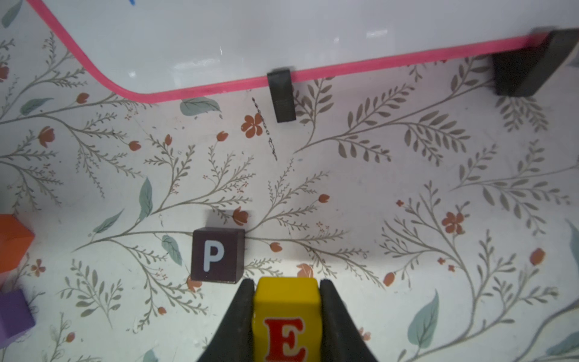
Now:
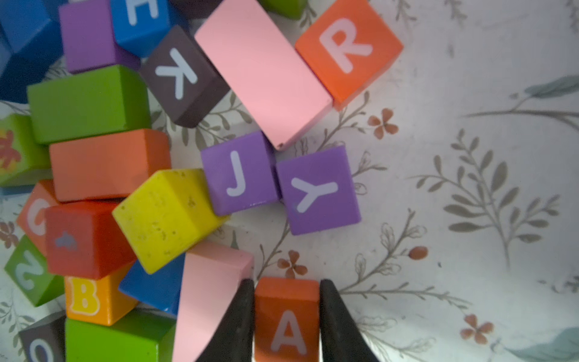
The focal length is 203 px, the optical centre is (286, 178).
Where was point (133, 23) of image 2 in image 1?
out of view
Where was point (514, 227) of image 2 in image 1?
[109, 304]
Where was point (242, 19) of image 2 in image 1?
out of view
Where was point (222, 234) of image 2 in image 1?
out of view
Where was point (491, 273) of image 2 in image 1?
[106, 335]
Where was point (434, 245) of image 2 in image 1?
[77, 329]
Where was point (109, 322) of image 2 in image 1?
out of view
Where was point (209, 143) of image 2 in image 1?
out of view
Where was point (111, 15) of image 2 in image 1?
out of view
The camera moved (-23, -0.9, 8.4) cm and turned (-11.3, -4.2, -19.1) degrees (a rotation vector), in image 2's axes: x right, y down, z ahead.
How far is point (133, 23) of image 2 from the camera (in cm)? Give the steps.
Same point in image 1: out of view, so can't triangulate
Estimated depth ≈ 9.5 cm
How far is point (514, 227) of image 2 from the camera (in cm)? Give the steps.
Same point in image 1: (109, 304)
Lens distortion: small, but non-square pixels can throw off triangulation
Estimated depth ≈ 8.4 cm
